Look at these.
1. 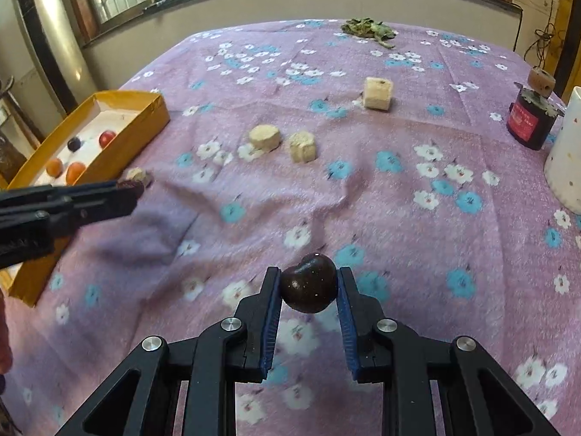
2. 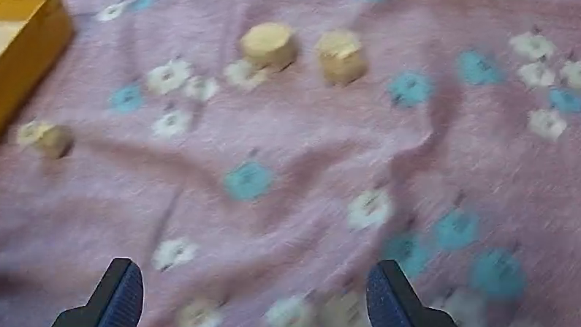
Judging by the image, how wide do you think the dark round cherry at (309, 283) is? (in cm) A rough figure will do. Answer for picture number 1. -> About 3 cm.
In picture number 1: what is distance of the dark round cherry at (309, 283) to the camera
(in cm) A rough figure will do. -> Roughly 11 cm from the viewpoint.
